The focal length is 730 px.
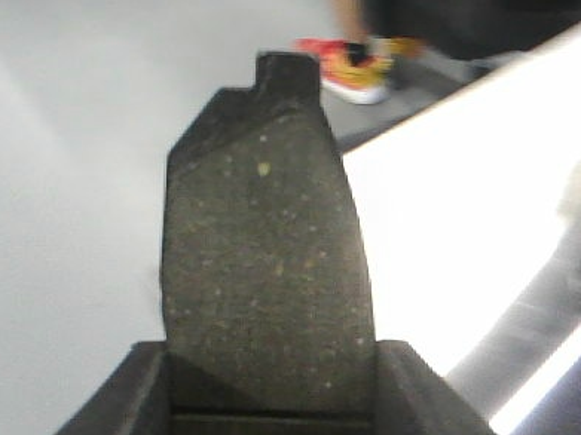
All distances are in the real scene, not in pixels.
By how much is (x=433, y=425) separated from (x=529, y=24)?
1.166 meters

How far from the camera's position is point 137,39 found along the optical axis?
76.87 inches

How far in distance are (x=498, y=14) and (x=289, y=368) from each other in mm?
1093

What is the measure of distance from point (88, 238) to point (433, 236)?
109.8 cm

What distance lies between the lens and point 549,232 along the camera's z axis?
1.558 feet

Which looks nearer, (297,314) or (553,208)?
(297,314)

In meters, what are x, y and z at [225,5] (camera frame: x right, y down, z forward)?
(-0.183, -0.595, 2.048)

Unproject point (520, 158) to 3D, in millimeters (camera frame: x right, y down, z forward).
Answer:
(162, -42, 522)

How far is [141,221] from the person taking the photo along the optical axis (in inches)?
58.22

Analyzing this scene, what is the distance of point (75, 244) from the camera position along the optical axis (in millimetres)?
1443

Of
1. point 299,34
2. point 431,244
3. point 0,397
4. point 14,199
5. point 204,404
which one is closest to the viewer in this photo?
point 204,404

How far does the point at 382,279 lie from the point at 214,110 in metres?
0.340

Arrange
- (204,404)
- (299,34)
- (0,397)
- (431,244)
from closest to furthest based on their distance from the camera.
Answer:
(204,404)
(431,244)
(0,397)
(299,34)

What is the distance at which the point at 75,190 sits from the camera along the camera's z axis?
1552mm

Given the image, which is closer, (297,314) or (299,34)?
(297,314)

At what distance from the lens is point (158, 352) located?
0.110 metres

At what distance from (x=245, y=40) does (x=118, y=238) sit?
727 millimetres

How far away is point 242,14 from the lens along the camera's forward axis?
2012 millimetres

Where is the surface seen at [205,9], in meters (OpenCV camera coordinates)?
(-0.236, -0.581, 2.041)

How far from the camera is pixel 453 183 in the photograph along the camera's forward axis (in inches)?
19.75

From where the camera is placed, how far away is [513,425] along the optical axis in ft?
1.267

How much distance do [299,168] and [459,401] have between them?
0.140ft

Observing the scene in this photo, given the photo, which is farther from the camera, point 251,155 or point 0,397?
point 0,397
